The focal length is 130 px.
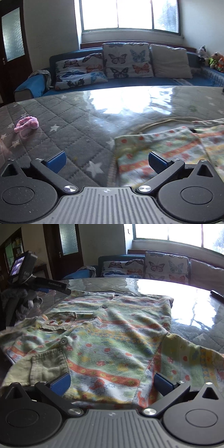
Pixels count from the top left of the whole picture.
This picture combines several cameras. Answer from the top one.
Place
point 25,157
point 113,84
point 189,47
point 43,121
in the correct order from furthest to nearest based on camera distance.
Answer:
point 189,47
point 113,84
point 43,121
point 25,157

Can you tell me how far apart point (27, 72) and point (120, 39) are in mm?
1747

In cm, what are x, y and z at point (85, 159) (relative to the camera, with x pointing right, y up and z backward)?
(-4.0, -7.4, -18.8)

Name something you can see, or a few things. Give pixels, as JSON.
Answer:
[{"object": "pink fuzzy hair tie", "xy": [27, 123]}]

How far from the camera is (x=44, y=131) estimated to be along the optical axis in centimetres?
24.9

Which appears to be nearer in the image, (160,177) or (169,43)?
(160,177)

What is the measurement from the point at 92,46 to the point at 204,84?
5.640 ft

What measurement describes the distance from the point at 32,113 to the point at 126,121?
10.44 inches

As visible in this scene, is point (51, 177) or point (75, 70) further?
point (75, 70)

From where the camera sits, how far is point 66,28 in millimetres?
1402

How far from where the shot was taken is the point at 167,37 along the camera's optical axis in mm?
2118

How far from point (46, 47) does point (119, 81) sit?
1.168m

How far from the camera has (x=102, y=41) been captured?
195.9 cm

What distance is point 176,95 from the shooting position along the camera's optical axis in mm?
369

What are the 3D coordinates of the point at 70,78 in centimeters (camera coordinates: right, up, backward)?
(-45.8, 37.7, -135.1)

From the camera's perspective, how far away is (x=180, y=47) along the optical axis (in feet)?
6.461

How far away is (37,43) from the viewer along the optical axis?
1.421 metres

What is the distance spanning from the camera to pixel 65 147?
0.687 feet
